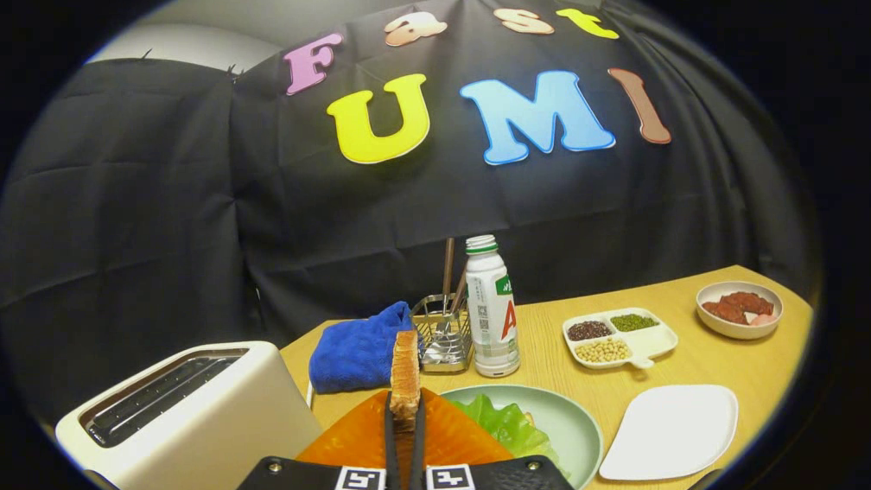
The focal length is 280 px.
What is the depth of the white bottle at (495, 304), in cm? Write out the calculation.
Actual size ≈ 5.6 cm
Opposite edges: (468, 308), (513, 303)
Apparent size = √((513 − 468)² + (308 − 303)²) = 45 px
Distance = focal length × actual size / apparent size = 280 × 5.6 / 45 = 34.8 cm
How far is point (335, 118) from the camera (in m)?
0.729
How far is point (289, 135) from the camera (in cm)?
78.7
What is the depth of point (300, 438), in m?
0.170
